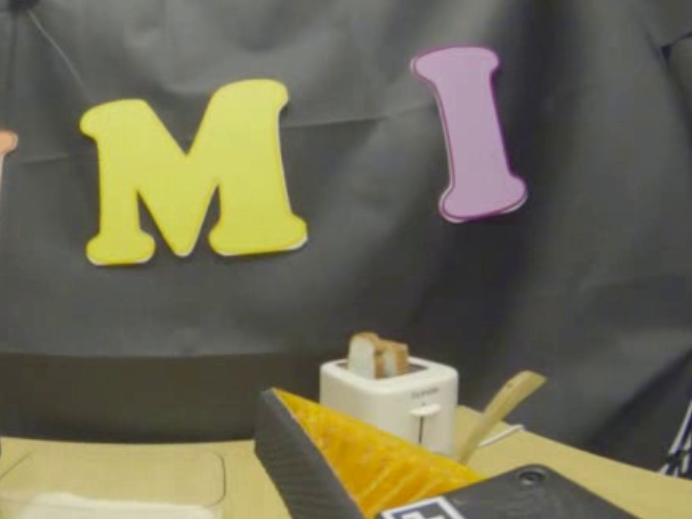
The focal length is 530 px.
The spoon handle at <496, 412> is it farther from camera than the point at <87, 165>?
no
